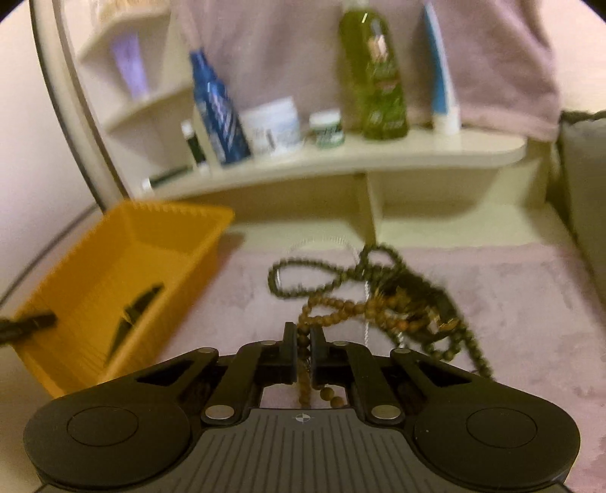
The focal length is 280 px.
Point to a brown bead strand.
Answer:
[333,315]

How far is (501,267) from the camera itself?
0.21 m

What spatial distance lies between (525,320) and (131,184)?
50.6cm

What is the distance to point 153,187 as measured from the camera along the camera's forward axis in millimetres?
383

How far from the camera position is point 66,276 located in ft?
0.94

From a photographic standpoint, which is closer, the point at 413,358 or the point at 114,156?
the point at 413,358

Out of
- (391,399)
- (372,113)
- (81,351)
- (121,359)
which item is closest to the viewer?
(391,399)

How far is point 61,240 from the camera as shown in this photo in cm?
42.7

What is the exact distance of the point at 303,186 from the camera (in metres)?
0.39

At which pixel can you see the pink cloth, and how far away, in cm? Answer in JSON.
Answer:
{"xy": [511, 303], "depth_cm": 17.9}

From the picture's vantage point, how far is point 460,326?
0.587 feet

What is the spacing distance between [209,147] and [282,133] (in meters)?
0.13

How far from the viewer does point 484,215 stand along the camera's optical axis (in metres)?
0.28

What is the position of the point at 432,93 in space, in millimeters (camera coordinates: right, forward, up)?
(135, 230, 169)

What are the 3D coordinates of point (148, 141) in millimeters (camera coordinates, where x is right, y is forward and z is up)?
(-246, 387, 194)

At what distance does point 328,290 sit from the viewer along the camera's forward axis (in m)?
0.25

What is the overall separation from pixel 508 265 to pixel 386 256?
123 millimetres

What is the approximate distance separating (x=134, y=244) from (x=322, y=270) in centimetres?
30.2

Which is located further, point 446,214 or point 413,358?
point 446,214

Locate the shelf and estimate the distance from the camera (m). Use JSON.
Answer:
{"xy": [436, 152], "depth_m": 0.206}
